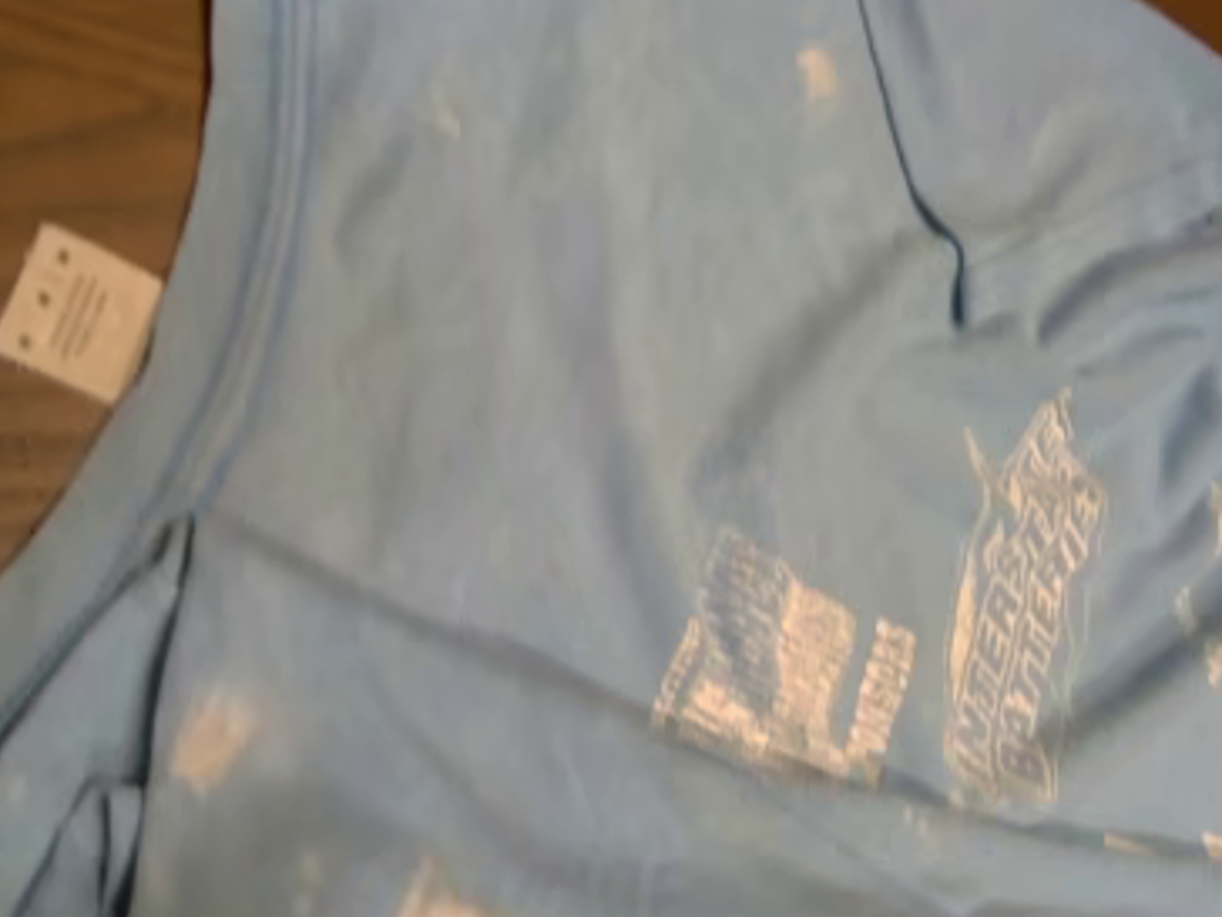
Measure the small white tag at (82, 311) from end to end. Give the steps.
Actual size ≈ 2.5 cm
Opposite edges: (54, 377), (108, 254)
Size in the image = √((108 - 54)² + (377 - 254)²) = 134 px
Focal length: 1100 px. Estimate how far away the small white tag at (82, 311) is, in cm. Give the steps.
Distance = focal length × actual size / size in the image = 1100 × 2.5 / 134 = 20.5 cm
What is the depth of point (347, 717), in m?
0.214
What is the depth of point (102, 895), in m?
0.192
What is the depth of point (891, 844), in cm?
27.5
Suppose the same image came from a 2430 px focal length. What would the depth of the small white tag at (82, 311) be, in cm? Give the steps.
Distance = focal length × actual size / size in the image = 2430 × 2.5 / 134 = 45.3 cm
